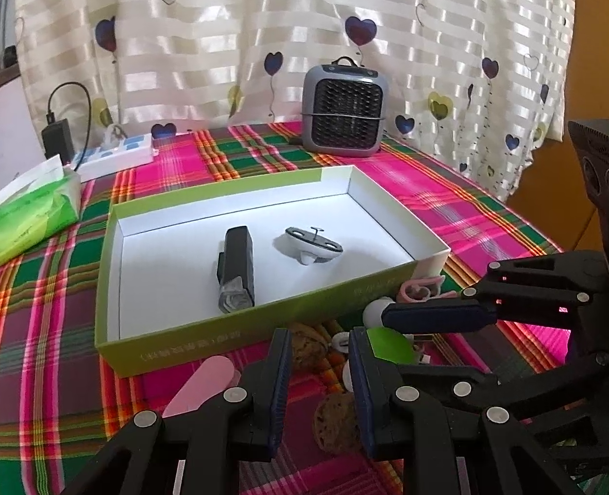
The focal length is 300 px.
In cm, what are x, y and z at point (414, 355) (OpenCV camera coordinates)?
(5.7, 5.7, 14.2)

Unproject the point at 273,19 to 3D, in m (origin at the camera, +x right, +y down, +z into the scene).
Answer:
(-0.057, -0.378, 0.387)

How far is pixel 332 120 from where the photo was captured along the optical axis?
15.18 inches

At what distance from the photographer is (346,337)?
16.8 cm

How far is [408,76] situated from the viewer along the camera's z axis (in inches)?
20.85

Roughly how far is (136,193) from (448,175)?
0.441 metres

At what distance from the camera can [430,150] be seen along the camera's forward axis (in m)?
0.700

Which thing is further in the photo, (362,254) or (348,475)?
(362,254)

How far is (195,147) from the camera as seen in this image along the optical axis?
1.408 ft

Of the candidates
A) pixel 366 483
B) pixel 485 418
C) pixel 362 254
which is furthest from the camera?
pixel 362 254

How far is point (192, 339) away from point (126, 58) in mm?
447

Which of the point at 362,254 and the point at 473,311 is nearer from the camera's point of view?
the point at 473,311

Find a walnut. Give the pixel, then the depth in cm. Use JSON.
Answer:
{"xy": [336, 421], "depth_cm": 11.5}

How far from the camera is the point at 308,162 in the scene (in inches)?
15.74

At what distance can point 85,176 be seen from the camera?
0.336 metres

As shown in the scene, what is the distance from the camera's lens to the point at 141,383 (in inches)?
5.62

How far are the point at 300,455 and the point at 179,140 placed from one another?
0.486 meters

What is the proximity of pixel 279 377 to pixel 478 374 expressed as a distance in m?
0.076
